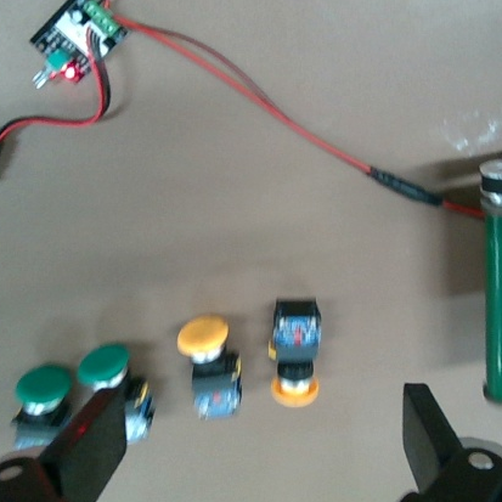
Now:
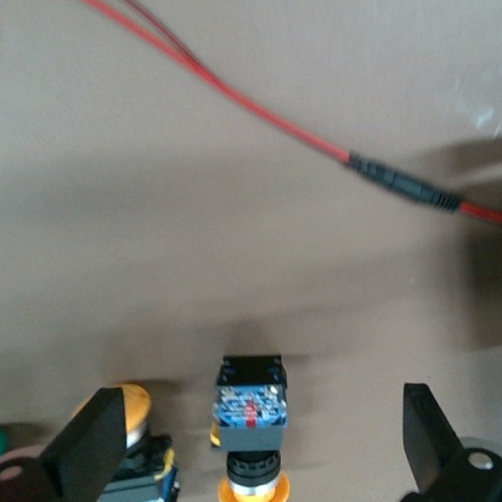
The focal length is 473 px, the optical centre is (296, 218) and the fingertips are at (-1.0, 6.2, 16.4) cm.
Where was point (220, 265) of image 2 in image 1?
[278, 238]
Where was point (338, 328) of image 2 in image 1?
[355, 282]
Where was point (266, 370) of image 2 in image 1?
[308, 308]
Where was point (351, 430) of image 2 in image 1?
[361, 350]
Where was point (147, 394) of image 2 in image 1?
[226, 322]
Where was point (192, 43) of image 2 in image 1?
[268, 91]
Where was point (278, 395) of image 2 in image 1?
[315, 325]
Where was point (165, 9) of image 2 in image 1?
[251, 68]
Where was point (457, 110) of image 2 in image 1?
[444, 139]
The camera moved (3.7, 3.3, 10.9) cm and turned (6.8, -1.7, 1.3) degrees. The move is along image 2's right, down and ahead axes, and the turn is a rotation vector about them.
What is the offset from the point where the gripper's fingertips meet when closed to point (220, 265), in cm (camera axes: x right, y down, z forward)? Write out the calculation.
Match in image 1: (278, 238)
Lens distortion: small
With the camera's turn undone = (278, 238) rotated by (-6.8, 1.7, -1.3) degrees = (293, 295)
Parallax in x = 293 - 220 = 73 px
Pixels from centre = 293 - 296 = -3 px
Depth = (focal length * move right - pixels from centre * move ahead) / parallax = (473 * 3.7 - (-3) * 10.9) / 73 = (1750.1 - (-32.7)) / 73 = 1782.8 / 73 = 24.4 cm
Right of the camera = (x - centre x) * depth / focal length = (220 - 296) * 24.4 / 473 = -3.9 cm
Down from the camera = (y - centre y) * depth / focal length = (265 - 218) * 24.4 / 473 = 2.4 cm
From the fingertips = (right, down, depth) - fingertips = (-3.9, 2.4, 24.4) - (-1.0, 6.2, 16.4) = (-2.9, -3.8, 8.0) cm
Between the fingers? no
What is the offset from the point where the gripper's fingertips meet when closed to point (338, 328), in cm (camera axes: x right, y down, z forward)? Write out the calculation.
Match in image 1: (355, 282)
Lens distortion: small
With the camera's turn undone = (355, 282) rotated by (-6.8, 1.7, -1.3) degrees = (373, 339)
Parallax in x = 373 - 338 = 35 px
Pixels from centre = 373 - 296 = 77 px
Depth = (focal length * move right - pixels from centre * move ahead) / parallax = (473 * 3.7 - 77 * 10.9) / 35 = (1750.1 - 839.3) / 35 = 910.8 / 35 = 26.0 cm
Right of the camera = (x - centre x) * depth / focal length = (338 - 296) * 26.0 / 473 = 2.3 cm
Down from the camera = (y - centre y) * depth / focal length = (328 - 218) * 26.0 / 473 = 6.0 cm
From the fingertips = (right, down, depth) - fingertips = (2.3, 6.0, 26.0) - (-1.0, 6.2, 16.4) = (3.3, -0.2, 9.6) cm
Between the fingers? no
